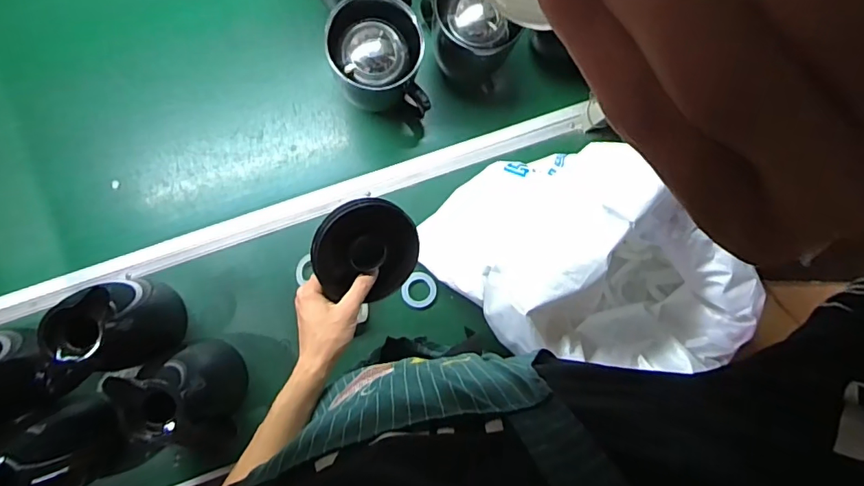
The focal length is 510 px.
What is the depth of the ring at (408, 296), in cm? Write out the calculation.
Endpoints: (419, 271), (419, 309)
Real size ≈ 6.3 cm
Size in the image = 309 - 271 = 38 px
Depth = focal length * real size / size in the image = 510 * 6.3 / 38 = 84.6 cm
